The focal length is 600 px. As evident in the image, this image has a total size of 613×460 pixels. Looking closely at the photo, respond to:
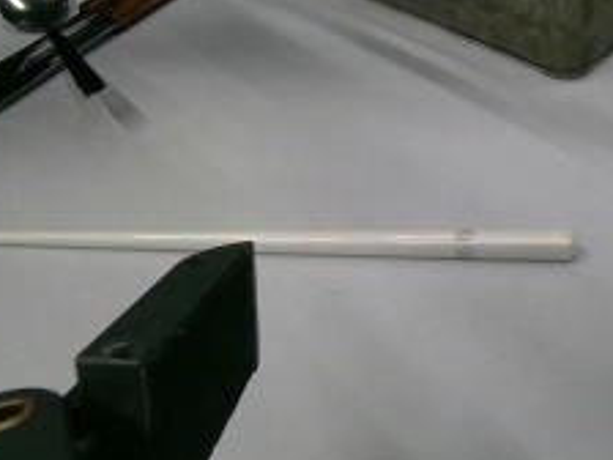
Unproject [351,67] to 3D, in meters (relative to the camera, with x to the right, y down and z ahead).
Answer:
(0.021, -0.072, 0.263)

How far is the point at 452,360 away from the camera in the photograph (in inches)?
6.01

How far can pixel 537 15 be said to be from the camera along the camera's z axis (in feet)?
0.693

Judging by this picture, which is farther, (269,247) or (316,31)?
(316,31)

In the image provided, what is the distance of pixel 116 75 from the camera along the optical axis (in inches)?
12.12

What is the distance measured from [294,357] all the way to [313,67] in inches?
5.90

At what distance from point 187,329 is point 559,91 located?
0.192m

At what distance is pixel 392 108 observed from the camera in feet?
0.770

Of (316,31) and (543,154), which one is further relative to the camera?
(316,31)

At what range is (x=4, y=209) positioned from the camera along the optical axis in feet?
0.827

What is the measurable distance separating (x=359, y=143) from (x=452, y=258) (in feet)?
0.222

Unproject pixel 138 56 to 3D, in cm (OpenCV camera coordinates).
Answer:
(-8.3, -8.8, 31.8)

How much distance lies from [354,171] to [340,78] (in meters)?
0.063

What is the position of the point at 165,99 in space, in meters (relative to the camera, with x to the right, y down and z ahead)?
(-0.061, -0.058, 0.281)

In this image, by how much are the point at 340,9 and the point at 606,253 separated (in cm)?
19.7

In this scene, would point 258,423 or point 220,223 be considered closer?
point 258,423

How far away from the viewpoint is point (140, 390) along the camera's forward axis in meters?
0.064

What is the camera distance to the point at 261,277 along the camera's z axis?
0.192 m

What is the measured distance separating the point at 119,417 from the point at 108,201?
0.604ft

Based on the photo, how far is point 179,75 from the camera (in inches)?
11.55

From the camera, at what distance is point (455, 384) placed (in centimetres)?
14.8

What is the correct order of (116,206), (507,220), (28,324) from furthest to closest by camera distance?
(116,206)
(28,324)
(507,220)

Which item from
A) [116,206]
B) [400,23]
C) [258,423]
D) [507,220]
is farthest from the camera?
[400,23]
